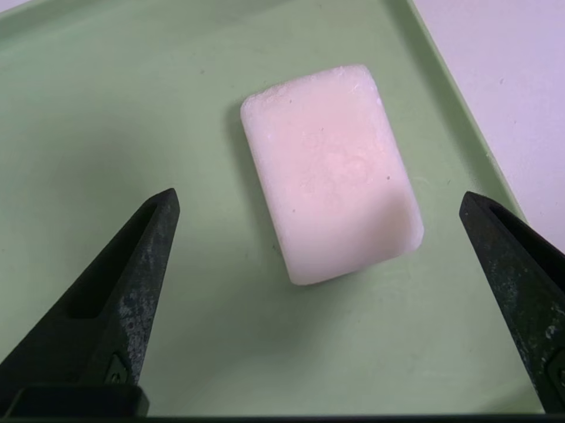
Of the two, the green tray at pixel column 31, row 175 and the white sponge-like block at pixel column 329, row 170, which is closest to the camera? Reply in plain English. When the green tray at pixel column 31, row 175 and the white sponge-like block at pixel column 329, row 170 are compared by distance to the camera, the closer is the white sponge-like block.
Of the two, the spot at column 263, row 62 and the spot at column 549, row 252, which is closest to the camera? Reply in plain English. When the spot at column 263, row 62 and the spot at column 549, row 252 are compared by distance to the camera, the closer is the spot at column 549, row 252.
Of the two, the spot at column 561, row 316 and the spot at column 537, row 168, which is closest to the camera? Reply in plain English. When the spot at column 561, row 316 and the spot at column 537, row 168 are compared by distance to the camera, the closer is the spot at column 561, row 316.
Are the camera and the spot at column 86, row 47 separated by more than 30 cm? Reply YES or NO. NO
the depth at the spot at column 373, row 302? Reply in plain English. From the lens, the spot at column 373, row 302 is about 17.4 cm away.
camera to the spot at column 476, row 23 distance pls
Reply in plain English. The z-distance from the camera to the spot at column 476, row 23 is 19.2 cm.
